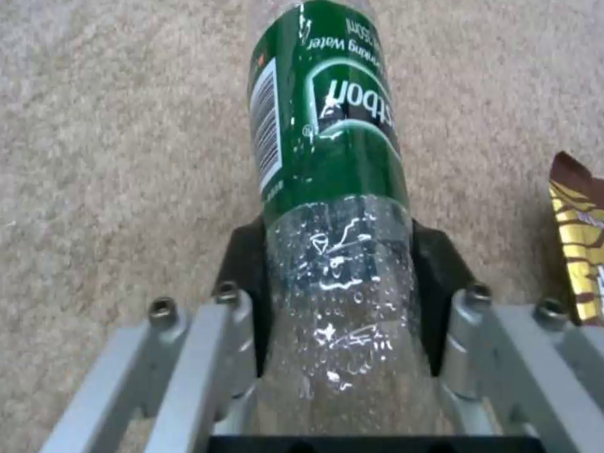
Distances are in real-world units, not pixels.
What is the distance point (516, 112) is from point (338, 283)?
0.148 m

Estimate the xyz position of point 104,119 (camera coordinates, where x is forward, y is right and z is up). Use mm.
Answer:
(167, -104, 42)

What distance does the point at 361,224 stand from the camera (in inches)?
3.60

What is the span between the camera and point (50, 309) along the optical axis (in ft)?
0.425

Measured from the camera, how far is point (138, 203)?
14.9cm

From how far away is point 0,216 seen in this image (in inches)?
5.74

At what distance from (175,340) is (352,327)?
4.6 centimetres

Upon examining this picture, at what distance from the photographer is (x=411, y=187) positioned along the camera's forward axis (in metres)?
0.156

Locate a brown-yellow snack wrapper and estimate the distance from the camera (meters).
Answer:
(589, 254), 0.121 meters

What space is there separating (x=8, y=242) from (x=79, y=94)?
69 millimetres

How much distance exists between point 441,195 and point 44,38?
0.236m

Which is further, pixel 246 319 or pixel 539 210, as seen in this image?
pixel 539 210

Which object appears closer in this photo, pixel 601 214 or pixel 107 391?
pixel 107 391

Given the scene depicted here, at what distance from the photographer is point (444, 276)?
0.090 metres

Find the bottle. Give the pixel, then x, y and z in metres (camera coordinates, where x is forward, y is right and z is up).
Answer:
(331, 144), at (0.096, 0.009, 0.019)

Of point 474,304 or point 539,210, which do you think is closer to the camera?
point 474,304

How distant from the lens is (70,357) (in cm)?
12.3

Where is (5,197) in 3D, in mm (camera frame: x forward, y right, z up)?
(149, -139, 10)

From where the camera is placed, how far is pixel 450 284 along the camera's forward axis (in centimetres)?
8.7
